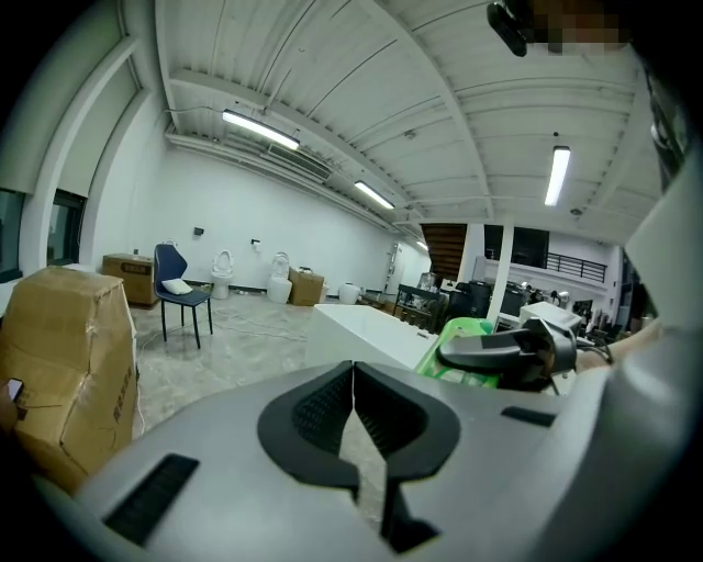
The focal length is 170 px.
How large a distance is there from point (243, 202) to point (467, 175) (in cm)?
433.7

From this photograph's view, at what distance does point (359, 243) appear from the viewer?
5.193m

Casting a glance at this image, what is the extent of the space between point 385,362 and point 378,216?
4867 millimetres

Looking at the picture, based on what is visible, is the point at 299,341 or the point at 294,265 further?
the point at 294,265

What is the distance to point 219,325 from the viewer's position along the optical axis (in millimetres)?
1640

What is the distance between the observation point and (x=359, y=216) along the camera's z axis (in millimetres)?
4980

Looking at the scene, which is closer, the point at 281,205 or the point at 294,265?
the point at 281,205

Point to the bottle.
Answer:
(476, 329)

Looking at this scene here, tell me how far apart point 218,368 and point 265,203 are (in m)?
3.363

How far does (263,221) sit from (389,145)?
9.520ft

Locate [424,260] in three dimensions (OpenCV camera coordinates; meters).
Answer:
(3.508, -0.958, 7.593)

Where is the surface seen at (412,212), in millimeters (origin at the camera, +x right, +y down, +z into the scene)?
(1759, -1978, 4457)

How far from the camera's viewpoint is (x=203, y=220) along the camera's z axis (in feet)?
8.169

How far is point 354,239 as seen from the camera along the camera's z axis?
5.022 meters

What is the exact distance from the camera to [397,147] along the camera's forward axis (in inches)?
86.57

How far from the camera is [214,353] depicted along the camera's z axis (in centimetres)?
115.3

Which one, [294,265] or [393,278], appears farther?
[393,278]

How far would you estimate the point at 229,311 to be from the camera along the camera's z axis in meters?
2.106
